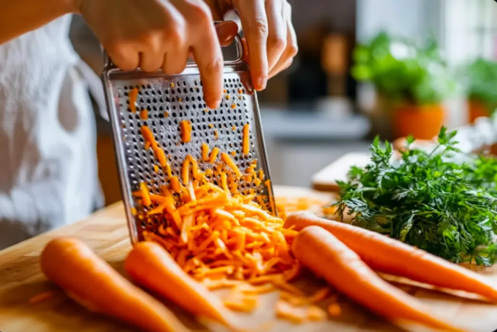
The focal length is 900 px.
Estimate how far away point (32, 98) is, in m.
0.768
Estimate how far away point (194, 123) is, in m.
0.663
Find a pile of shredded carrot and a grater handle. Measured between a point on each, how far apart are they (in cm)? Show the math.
Pile of shredded carrot: pixel (223, 228), depth ≈ 62.3 cm
Grater handle: pixel (190, 64), depth ≈ 66.4 cm
Difference in the image plane ≈ 12.0 cm
Depth difference = 66.4 − 62.3 = 4.1 cm
Straight-line distance = √(difference in the image plane² + depth difference²) = √(12.0² + 4.1²) = 12.7 cm
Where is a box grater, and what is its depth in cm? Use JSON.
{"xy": [166, 128], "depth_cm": 64.8}
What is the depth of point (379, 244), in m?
0.604
